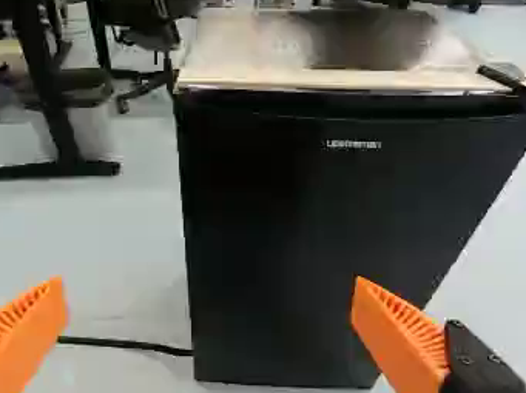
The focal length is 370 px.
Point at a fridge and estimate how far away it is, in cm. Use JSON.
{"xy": [321, 235], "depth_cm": 58.6}
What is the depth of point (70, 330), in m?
1.029
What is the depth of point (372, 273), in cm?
64.1
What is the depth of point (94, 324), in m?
1.043
